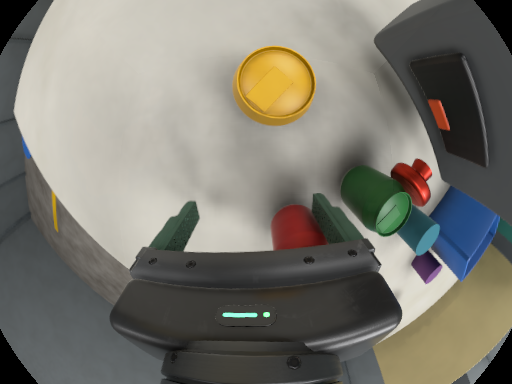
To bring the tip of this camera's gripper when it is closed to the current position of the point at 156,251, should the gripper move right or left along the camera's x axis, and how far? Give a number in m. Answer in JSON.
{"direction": "left", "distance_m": 0.049}

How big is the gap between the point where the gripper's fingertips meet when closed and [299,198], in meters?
0.056

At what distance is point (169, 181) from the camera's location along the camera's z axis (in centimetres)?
18.0

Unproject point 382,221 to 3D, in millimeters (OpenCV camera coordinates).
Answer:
(103, 24, 116)

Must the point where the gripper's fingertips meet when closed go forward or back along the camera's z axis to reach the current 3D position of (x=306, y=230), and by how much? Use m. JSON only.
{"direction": "back", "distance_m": 0.028}

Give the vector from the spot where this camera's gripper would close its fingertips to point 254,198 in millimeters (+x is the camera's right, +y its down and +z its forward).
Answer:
(0, -7, 25)

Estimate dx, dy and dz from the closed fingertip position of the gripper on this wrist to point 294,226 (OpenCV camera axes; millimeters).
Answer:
(34, 15, -19)

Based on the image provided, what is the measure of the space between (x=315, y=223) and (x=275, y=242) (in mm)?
40

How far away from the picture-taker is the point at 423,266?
213mm

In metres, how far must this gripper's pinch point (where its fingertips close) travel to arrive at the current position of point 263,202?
0.029

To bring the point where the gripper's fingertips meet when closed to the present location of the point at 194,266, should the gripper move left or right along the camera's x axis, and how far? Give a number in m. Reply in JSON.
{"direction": "left", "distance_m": 0.025}

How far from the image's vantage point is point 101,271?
1511 millimetres

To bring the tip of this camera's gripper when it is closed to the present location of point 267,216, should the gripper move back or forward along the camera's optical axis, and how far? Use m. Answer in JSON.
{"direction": "forward", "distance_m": 0.034}

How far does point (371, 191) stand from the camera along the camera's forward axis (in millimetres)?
121

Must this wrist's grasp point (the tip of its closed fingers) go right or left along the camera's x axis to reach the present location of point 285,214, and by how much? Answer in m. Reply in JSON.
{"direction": "right", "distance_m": 0.030}

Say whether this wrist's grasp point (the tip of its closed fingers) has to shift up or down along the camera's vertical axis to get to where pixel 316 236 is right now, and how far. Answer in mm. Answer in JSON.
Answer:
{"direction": "down", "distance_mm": 22}

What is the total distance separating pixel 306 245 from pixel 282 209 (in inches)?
2.29

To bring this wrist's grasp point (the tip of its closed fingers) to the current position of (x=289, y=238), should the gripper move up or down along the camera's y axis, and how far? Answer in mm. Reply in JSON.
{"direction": "down", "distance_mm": 23}

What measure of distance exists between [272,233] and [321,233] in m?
0.050

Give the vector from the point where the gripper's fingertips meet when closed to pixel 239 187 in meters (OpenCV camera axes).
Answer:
(-0.016, -0.019, 0.020)
